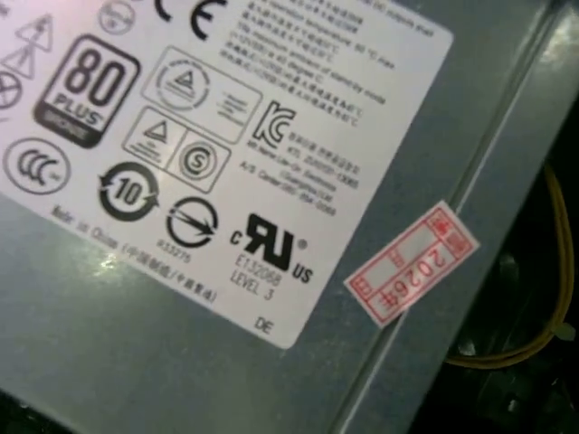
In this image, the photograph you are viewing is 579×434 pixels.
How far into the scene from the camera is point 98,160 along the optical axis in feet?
0.14

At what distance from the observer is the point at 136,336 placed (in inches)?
1.58

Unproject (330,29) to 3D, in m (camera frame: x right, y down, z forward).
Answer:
(0.005, -0.023, 0.043)

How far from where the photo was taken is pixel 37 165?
0.04 m

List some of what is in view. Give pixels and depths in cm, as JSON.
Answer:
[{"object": "grey power supply", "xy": [137, 363], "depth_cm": 4.0}, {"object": "small red-and-white sticker", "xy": [412, 262], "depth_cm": 4.1}]

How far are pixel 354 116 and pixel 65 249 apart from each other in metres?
0.04

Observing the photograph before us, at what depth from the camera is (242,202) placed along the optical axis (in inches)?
1.62

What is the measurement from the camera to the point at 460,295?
4.1cm

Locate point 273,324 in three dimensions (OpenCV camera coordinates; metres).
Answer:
(-0.002, 0.012, 0.040)

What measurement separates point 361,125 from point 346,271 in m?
0.02

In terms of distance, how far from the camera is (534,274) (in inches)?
7.57

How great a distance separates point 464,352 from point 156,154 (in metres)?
0.20

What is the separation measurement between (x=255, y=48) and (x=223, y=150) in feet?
0.04

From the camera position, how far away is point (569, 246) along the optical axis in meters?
0.11

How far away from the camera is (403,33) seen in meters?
0.04
